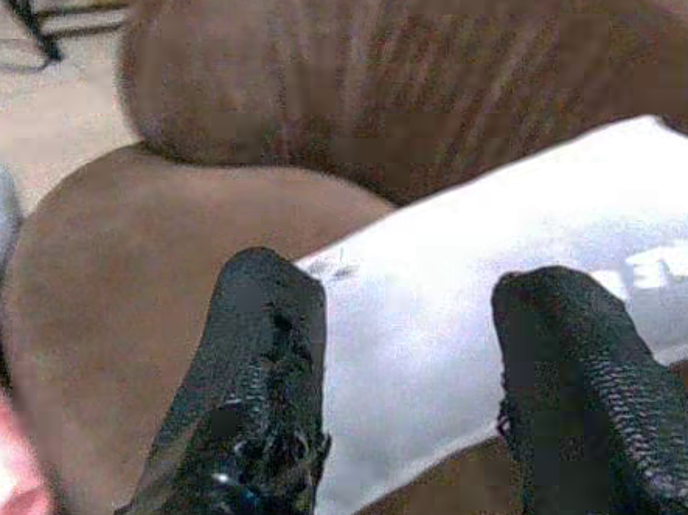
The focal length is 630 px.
Q: Tell me the distance from the viewpoint to pixel <418, 466>. (in centimetres) Format: JSON
A: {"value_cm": 44.5}
Q: Does pixel <642, 194> lie beyond 70 centimeters of the camera? Format: JSON
A: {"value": false}
Q: How far from the camera would you say pixel <149, 292> is in centimetres? Format: JSON
A: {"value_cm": 64.7}
